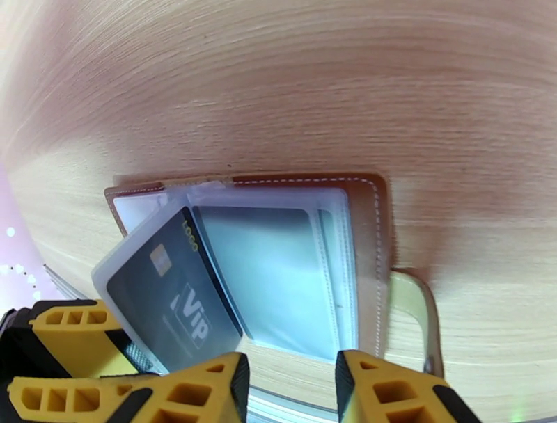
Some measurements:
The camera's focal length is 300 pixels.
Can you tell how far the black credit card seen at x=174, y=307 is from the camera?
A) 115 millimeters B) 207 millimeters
A)

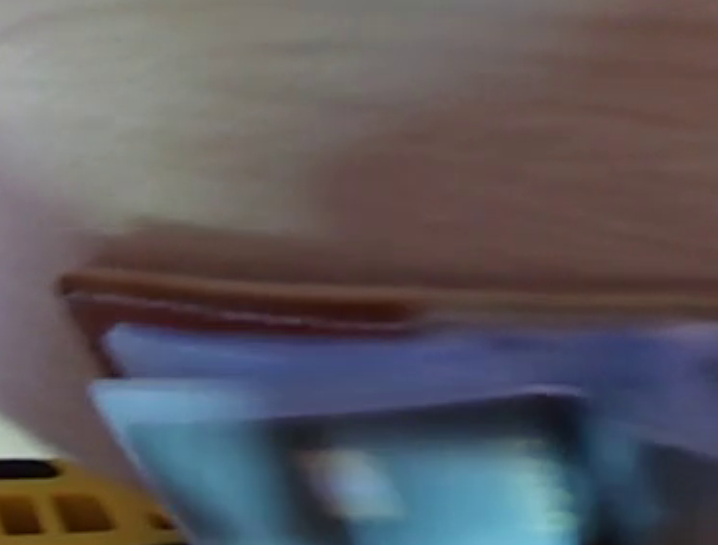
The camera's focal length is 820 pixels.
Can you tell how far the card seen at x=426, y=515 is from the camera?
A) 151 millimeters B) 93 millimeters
B)

